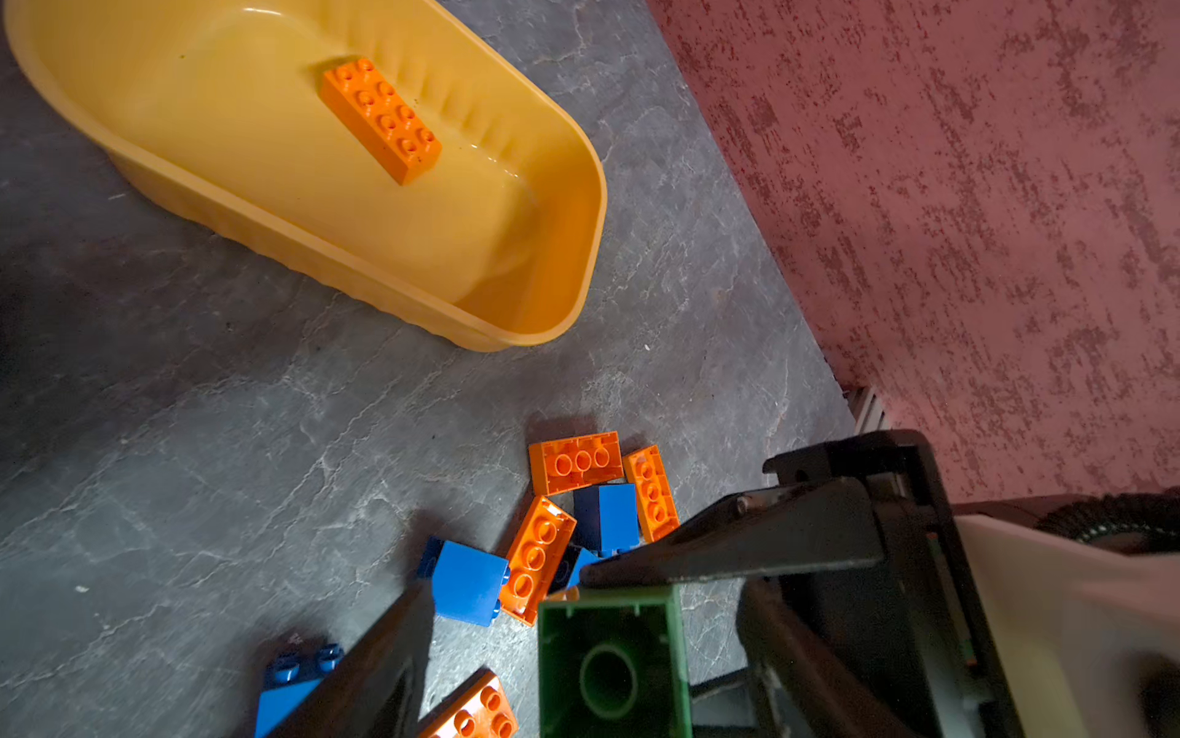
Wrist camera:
Input: Determine the physical width of the orange brick at (358, 96). I need it in m. No need to be exact. Reply in plain English.
Output: The estimated width of the orange brick at (358, 96) is 0.04 m.
Input: What is the length of the blue brick at (464, 572) at its widest or tallest, whichever is longer? I need it in m. No need to be exact. Reply in plain English.
Output: The span of the blue brick at (464, 572) along its longest direction is 0.04 m.
Input: What depth does the camera see the blue brick at (464, 572) at? I need it in m. No need to be exact. Reply in plain English.
Output: The image puts the blue brick at (464, 572) at a depth of 0.22 m.
Input: Taking depth into account, what's the distance between the yellow tub at (186, 83) and the orange brick at (358, 96)? I need it in m. No need to be exact. Reply in plain English.
Output: The Euclidean distance from the yellow tub at (186, 83) to the orange brick at (358, 96) measures 0.08 m.
